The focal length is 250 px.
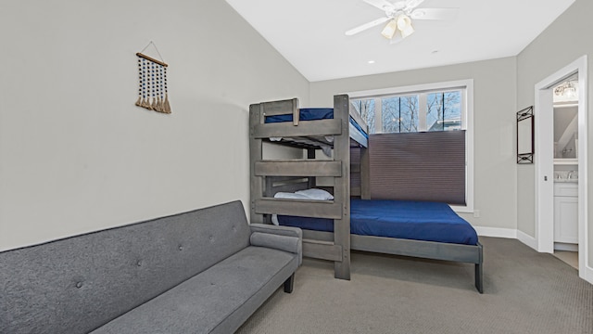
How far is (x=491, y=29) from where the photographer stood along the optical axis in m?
3.07

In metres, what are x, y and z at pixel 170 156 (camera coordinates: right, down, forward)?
(-0.95, -0.08, 1.91)

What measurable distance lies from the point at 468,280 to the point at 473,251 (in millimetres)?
490

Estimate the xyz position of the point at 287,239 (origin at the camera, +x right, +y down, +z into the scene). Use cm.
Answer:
(-8, 64, 223)

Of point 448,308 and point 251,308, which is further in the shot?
point 448,308

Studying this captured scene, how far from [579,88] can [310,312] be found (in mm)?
3481

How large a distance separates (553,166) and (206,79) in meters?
4.53

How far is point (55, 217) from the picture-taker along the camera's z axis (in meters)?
1.25

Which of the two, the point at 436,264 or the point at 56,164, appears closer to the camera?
the point at 56,164

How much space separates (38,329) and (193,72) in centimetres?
182

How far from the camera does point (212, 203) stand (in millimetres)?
2338

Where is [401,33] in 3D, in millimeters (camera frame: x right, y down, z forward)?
(1046, -1322, 2523)

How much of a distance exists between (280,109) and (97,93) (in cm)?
155

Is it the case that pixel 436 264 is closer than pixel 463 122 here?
Yes

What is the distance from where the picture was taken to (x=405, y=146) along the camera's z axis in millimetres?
4496

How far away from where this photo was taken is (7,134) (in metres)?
1.09

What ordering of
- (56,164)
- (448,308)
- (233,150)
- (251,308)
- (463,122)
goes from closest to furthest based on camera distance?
(56,164), (251,308), (448,308), (233,150), (463,122)

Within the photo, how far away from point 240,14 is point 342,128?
1.71 metres

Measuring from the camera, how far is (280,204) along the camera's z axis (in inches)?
105

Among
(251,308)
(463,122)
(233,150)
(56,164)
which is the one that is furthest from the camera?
(463,122)

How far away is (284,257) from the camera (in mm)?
2078

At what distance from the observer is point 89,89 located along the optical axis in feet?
4.56

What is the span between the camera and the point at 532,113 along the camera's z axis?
3.47m
